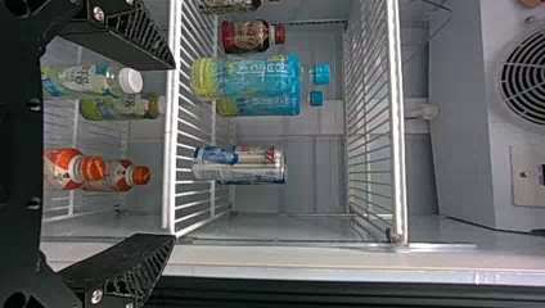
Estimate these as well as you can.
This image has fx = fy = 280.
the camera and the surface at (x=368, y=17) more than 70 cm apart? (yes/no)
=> no
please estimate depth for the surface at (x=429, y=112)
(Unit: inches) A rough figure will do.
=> Measured from the camera, the surface at (x=429, y=112) is 24 in away.
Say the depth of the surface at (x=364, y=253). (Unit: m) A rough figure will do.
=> The camera sees the surface at (x=364, y=253) at a depth of 0.32 m.
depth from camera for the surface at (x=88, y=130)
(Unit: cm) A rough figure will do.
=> The surface at (x=88, y=130) sits 59 cm from the camera.
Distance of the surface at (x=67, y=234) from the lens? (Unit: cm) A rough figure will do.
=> From where the picture was taken, the surface at (x=67, y=234) is about 40 cm away.
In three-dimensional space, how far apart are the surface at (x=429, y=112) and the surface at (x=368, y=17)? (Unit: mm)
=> The distance from the surface at (x=429, y=112) to the surface at (x=368, y=17) is 270 mm.
